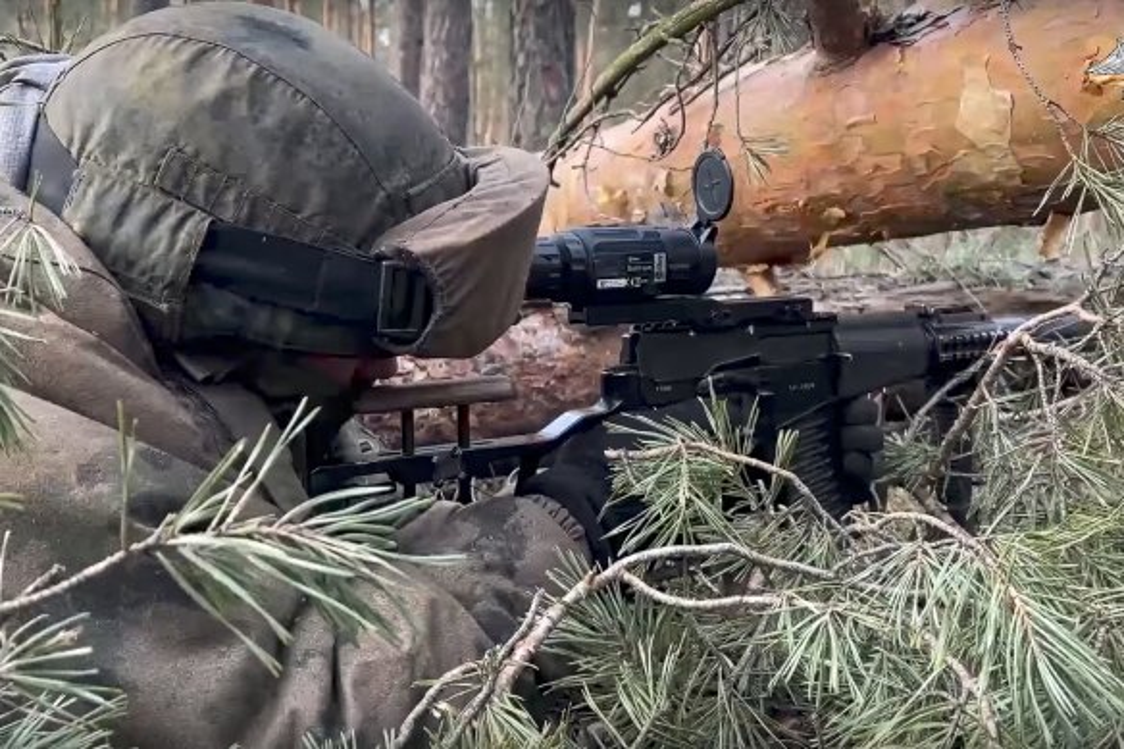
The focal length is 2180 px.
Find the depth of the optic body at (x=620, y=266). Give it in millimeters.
1864 mm.
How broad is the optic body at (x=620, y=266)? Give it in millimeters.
64 mm.
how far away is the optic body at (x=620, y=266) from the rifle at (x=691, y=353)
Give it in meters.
0.104 m.
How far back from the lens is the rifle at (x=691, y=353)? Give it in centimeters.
190.1 cm.
